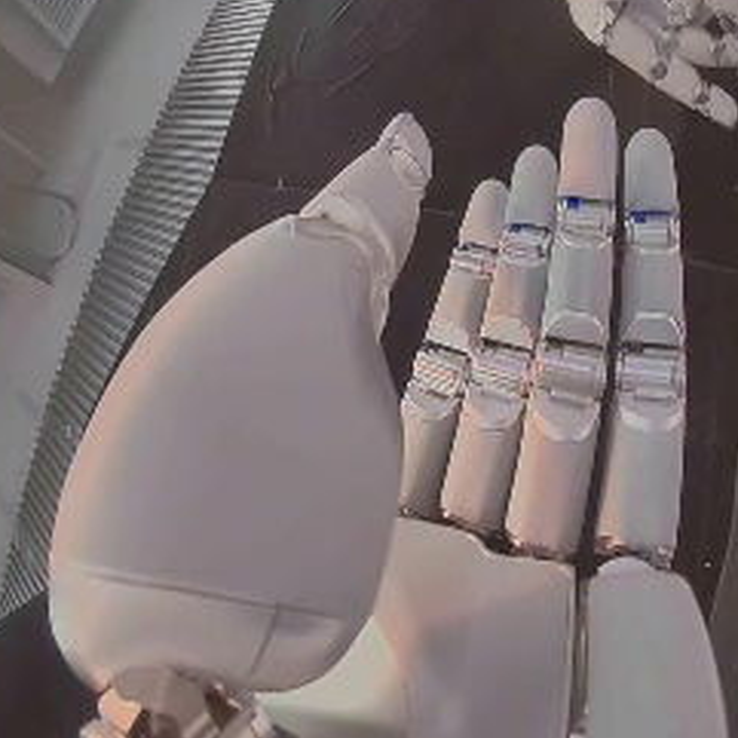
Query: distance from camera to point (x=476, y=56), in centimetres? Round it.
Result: Approximately 80 centimetres.
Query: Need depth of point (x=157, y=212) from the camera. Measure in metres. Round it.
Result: Around 1.17 metres.
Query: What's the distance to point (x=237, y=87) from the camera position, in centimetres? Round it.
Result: About 111 centimetres from the camera.
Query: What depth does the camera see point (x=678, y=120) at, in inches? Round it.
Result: 24 inches.
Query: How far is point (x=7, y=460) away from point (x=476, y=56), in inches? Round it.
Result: Estimated: 77 inches.
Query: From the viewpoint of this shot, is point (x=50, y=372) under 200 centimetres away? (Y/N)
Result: Y
